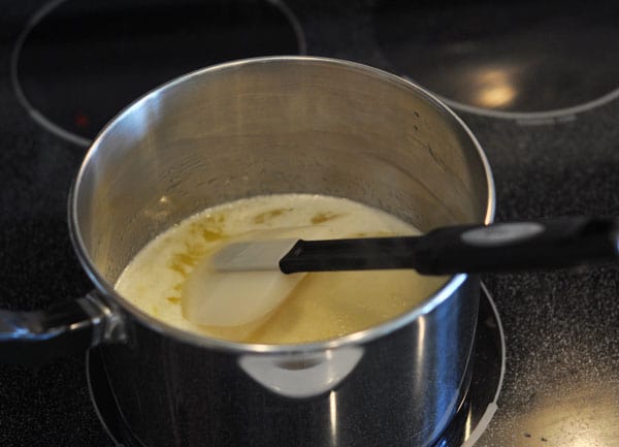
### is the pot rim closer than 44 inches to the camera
yep

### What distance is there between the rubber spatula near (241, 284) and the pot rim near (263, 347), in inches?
~4.4 inches

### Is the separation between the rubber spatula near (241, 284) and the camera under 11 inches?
nope

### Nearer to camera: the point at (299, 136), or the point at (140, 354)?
the point at (140, 354)

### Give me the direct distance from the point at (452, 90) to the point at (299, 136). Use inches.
~4.5 inches

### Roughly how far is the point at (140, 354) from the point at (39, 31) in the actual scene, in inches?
~12.5 inches

